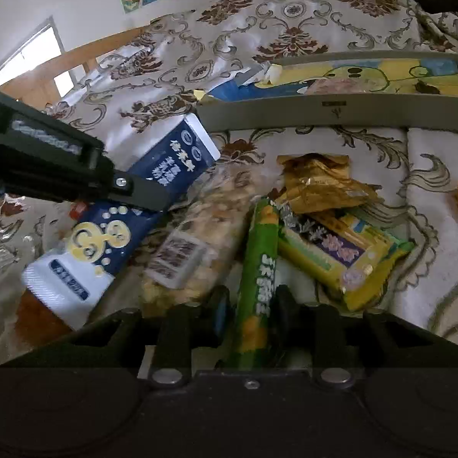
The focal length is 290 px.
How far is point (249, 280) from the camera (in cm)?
12.6
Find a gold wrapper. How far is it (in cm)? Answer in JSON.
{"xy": [318, 186], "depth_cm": 20.3}
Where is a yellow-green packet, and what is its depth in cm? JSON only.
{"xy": [341, 255], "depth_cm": 16.0}
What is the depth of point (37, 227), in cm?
20.6
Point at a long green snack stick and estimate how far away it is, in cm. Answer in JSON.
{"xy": [258, 281], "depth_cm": 12.5}
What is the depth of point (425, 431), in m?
0.04
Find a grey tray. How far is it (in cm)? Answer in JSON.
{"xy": [364, 114], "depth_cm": 24.8}
